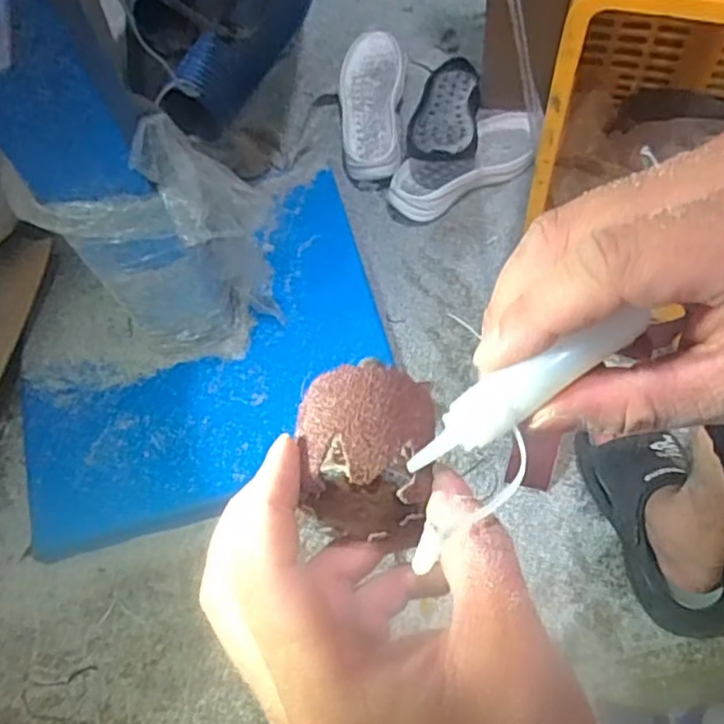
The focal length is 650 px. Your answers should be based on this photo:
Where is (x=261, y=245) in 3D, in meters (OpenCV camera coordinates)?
(-0.147, -0.167, 1.001)

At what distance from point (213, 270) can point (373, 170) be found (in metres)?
0.368

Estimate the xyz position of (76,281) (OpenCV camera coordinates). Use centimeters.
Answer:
(-41.2, -11.0, 98.5)

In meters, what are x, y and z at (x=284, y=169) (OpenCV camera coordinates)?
(-0.122, -0.304, 1.097)

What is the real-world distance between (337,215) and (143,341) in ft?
1.133

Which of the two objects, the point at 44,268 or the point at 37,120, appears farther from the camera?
the point at 44,268

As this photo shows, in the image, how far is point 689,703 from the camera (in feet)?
2.171

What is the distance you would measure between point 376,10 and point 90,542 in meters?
1.067

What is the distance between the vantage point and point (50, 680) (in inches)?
30.05

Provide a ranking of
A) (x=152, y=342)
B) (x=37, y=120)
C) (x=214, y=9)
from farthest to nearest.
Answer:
1. (x=214, y=9)
2. (x=152, y=342)
3. (x=37, y=120)

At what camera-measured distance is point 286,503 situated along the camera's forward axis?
0.587ft

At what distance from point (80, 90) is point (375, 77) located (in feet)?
2.197

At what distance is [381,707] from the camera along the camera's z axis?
14.5cm

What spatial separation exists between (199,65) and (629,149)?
0.671m

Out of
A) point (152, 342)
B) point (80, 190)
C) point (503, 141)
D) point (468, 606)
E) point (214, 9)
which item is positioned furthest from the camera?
point (214, 9)

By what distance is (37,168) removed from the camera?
2.057 feet

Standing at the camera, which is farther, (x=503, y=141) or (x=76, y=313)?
(x=503, y=141)

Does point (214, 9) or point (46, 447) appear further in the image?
point (214, 9)

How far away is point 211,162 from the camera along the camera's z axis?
2.354 ft

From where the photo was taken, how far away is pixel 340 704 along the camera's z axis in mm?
145

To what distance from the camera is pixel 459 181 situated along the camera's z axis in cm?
102.5

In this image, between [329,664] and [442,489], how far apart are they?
0.201 feet

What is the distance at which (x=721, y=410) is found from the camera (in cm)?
17.3
